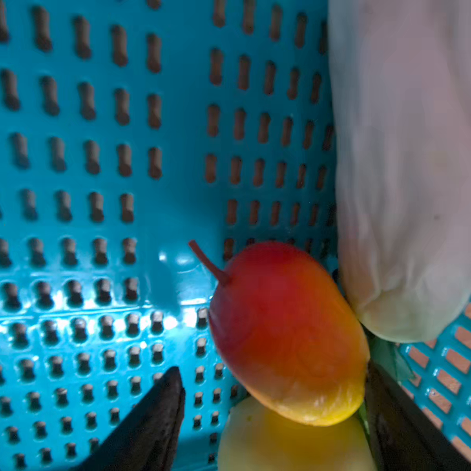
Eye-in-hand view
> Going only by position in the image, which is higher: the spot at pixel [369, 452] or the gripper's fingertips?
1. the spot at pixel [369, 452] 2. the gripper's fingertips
2
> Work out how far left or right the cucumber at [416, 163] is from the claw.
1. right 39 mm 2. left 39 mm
1
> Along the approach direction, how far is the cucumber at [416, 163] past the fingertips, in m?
0.008 m.
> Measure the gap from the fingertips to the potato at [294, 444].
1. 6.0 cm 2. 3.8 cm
2
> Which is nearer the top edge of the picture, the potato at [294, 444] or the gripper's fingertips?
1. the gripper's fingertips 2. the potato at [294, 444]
1
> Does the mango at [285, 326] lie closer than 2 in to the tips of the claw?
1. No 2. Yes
2
